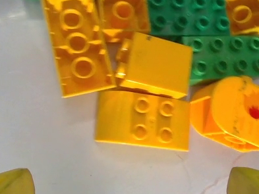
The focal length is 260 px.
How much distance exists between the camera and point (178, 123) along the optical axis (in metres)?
0.165

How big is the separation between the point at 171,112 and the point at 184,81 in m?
0.021

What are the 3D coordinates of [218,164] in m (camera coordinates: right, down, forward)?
(0.063, 0.048, 0.186)

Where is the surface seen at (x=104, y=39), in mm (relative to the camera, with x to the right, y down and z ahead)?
(-16, -37, 168)

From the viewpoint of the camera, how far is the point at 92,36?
0.159 m

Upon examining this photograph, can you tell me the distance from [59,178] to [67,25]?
0.094 meters

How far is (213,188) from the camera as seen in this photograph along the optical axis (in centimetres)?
18.1

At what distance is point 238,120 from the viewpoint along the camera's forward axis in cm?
16.1

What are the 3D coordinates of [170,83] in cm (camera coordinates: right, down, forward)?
(2.4, -0.8, 15.4)

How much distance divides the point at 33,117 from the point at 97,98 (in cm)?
4.2

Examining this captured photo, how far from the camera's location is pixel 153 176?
173mm

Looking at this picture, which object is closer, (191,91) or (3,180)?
(3,180)

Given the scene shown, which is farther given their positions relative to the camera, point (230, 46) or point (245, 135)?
point (230, 46)

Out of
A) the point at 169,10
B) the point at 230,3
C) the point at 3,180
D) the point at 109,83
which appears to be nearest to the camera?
the point at 3,180

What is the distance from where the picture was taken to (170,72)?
0.155 metres

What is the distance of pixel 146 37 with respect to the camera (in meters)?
0.156

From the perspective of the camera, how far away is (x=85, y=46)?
15.6 cm

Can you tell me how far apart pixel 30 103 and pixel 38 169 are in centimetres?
4.1

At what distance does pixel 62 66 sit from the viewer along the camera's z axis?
0.152 meters

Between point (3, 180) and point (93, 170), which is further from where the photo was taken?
point (93, 170)

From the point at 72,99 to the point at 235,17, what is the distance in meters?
0.137

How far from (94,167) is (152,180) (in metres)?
0.039

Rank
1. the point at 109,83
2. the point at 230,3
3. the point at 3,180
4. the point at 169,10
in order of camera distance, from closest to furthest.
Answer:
the point at 3,180
the point at 109,83
the point at 169,10
the point at 230,3
